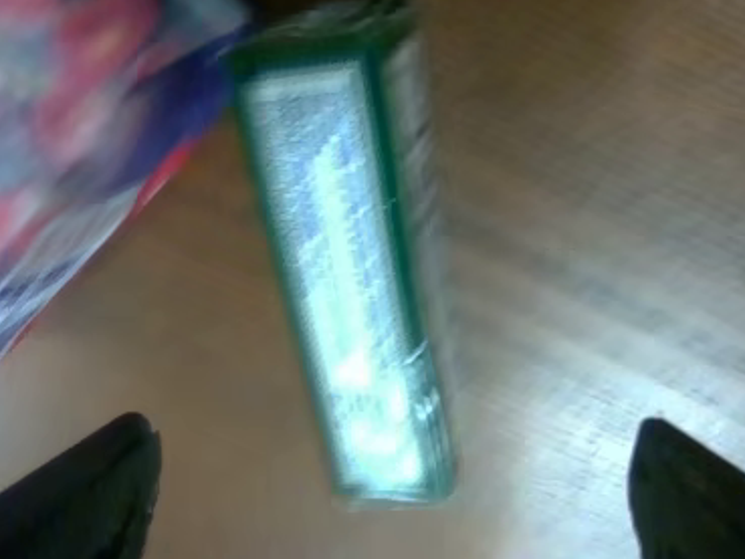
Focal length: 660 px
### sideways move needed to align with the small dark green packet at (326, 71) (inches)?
0.4in left

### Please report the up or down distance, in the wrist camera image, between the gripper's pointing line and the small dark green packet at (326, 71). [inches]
1.9in up

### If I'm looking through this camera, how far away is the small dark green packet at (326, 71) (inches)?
Around 3.8in

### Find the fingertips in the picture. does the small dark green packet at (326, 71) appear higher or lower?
Higher

